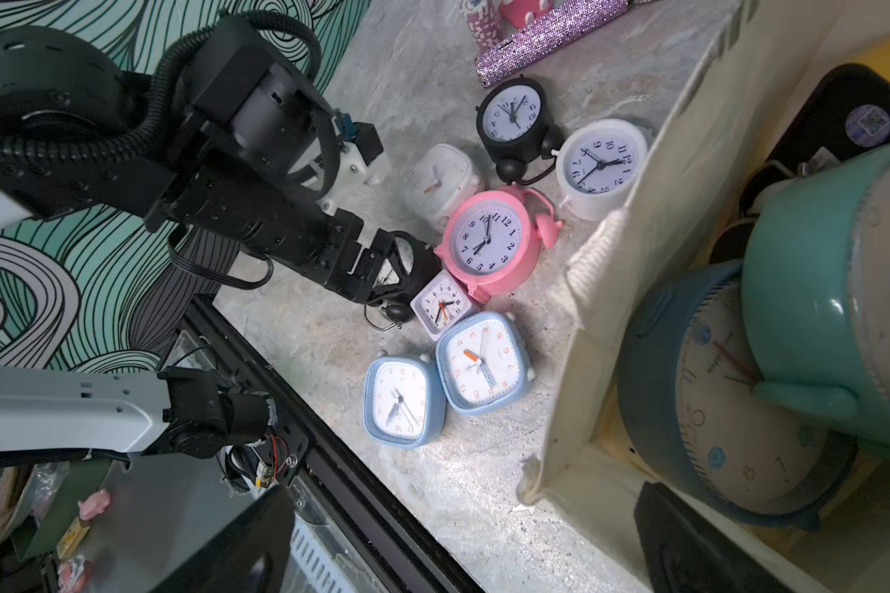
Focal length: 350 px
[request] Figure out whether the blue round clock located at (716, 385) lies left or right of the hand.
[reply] Right!
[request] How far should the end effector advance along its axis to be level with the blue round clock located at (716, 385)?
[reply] The blue round clock located at (716, 385): 8.0 centimeters.
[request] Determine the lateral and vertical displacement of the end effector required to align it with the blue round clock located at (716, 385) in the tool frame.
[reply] It's 12.9 centimeters right and 2.5 centimeters down in the gripper's frame.
